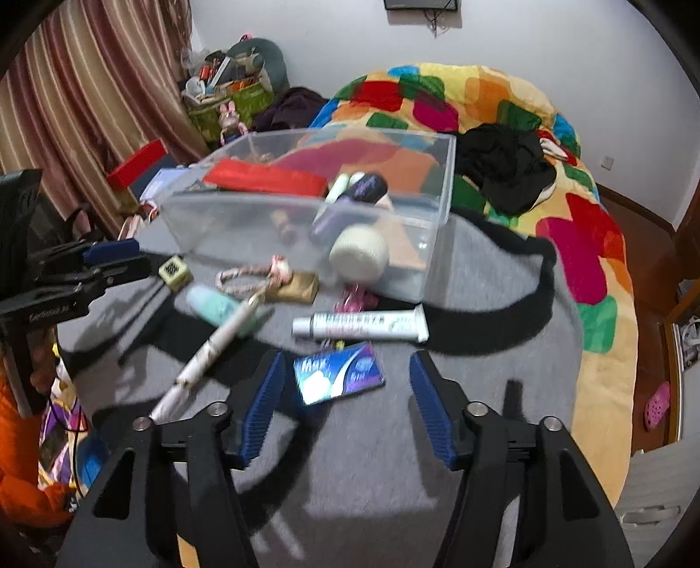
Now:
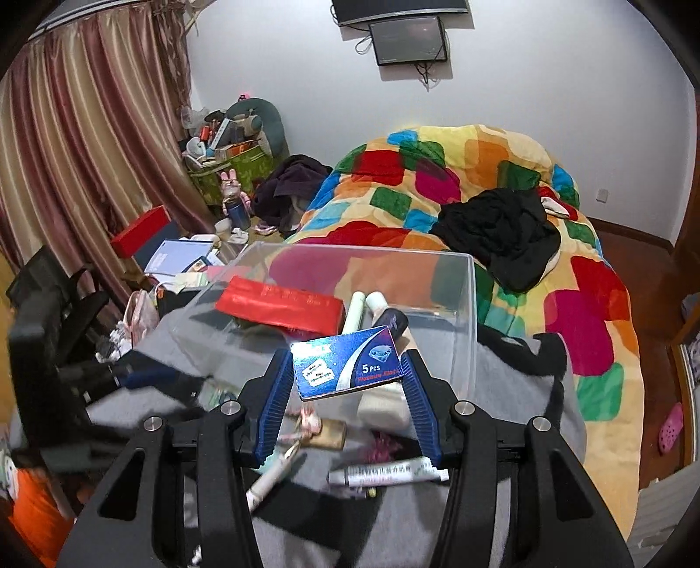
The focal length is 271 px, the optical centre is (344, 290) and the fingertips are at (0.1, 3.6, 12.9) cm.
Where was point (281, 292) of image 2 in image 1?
[268, 169]
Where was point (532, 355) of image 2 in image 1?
[520, 240]
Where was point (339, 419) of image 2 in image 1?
[311, 271]
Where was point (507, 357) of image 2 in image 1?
[492, 235]
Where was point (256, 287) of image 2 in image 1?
[244, 166]
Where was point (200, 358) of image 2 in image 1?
[183, 233]
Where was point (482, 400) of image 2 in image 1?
[465, 272]
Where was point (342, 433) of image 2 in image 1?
[313, 285]
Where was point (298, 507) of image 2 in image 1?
[258, 364]
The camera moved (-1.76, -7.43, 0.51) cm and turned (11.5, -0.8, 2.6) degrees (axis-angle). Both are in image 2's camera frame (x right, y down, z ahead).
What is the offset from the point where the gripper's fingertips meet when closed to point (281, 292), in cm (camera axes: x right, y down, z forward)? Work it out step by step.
In image 1: (268, 169)
Lens distortion: too large to triangulate
Depth by eye: about 28.4 cm
Right of the camera = (x - centre x) * depth / focal length = (281 - 344) * 28.4 / 271 = -6.6 cm
Down from the camera = (y - centre y) * depth / focal length = (292 - 290) * 28.4 / 271 = 0.2 cm
From the fingertips = (right, down, depth) - fingertips = (-6.6, 0.2, 28.4) - (0.1, 3.6, 12.9) = (-6.7, -3.4, 15.5) cm
Between the fingers? no
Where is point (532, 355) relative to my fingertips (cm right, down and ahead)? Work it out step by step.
In image 1: (520, 240)
Lens distortion: too large to triangulate
Depth by eye: about 20.1 cm
Right of the camera: about 17.5 cm
Down from the camera: about 6.1 cm
From the fingertips = (right, down, depth) - fingertips = (17.5, 6.1, 20.1) - (0.1, 3.6, 12.9) = (17.4, 2.5, 7.2) cm
Between the fingers? no
